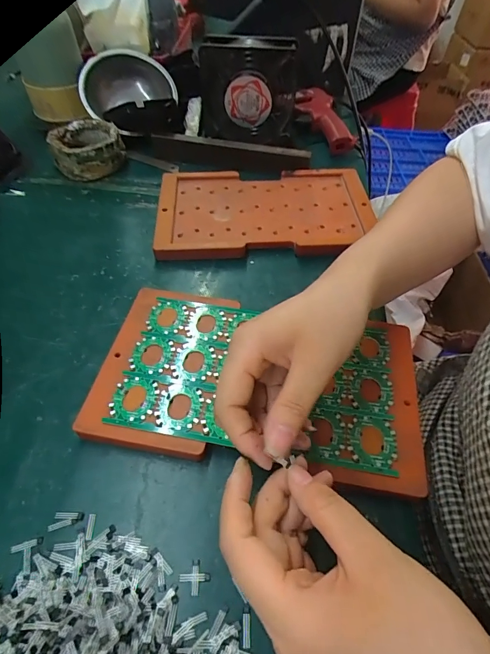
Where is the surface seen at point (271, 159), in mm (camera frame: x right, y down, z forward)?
(34, -212, 469)

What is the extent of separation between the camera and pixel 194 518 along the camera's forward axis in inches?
9.41

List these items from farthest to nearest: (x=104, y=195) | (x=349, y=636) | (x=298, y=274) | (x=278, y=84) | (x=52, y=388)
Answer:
(x=278, y=84) > (x=104, y=195) > (x=298, y=274) > (x=52, y=388) > (x=349, y=636)

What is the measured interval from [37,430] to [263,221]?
291mm

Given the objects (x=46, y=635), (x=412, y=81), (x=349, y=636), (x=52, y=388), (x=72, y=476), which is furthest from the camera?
(x=412, y=81)

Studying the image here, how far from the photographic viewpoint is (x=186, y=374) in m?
0.285

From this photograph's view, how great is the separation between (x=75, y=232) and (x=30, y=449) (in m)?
0.236

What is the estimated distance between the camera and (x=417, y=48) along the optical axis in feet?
3.877

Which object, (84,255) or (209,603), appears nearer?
(209,603)

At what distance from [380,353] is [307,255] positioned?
0.139m

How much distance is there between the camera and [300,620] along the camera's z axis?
142 millimetres

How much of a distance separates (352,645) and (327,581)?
2.2 centimetres

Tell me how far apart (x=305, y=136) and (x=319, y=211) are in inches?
7.36

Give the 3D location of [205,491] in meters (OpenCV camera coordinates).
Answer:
(-0.026, 0.110, 0.250)

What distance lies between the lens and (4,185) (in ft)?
1.485

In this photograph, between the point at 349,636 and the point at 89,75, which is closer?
the point at 349,636

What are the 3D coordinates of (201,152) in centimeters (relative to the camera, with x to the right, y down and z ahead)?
(-5.6, -22.5, 47.9)

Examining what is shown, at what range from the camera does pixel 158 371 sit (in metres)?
0.287

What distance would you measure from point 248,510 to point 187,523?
85 millimetres

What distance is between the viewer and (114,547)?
22.7cm

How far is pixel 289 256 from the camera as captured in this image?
396 mm

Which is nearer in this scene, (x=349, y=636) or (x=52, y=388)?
(x=349, y=636)

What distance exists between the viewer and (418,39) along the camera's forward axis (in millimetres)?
1185
